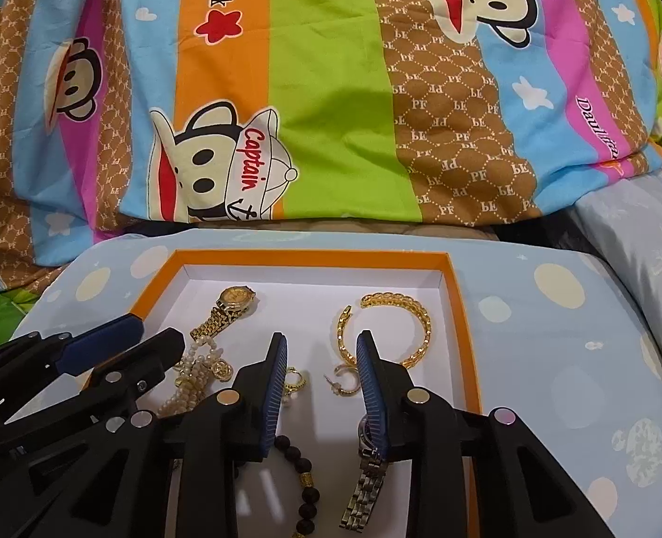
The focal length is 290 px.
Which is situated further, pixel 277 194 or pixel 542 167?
pixel 277 194

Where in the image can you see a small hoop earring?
[345,382]

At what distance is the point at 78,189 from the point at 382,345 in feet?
1.889

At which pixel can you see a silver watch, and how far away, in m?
(366,486), 0.101 m

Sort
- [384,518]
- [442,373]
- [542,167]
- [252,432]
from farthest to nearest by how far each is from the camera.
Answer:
1. [542,167]
2. [442,373]
3. [384,518]
4. [252,432]

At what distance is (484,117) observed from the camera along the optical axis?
0.917ft

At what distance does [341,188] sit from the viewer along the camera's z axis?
32.2cm

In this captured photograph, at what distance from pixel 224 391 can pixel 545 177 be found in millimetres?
325

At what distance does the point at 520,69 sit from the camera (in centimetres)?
26.8

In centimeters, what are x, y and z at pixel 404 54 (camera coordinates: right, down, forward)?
(9.3, -26.5, 28.1)

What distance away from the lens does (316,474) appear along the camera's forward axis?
0.112 metres

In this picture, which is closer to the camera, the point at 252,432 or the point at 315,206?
the point at 252,432

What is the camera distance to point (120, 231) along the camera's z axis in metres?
0.387

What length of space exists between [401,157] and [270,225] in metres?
0.167

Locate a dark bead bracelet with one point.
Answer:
(307,486)

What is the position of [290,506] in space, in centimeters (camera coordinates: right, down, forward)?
(-1.7, 10.8, 9.9)

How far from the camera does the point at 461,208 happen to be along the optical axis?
29.5cm

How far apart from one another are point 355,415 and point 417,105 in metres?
0.311

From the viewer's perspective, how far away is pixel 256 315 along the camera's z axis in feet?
0.628

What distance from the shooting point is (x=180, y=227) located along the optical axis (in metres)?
0.357
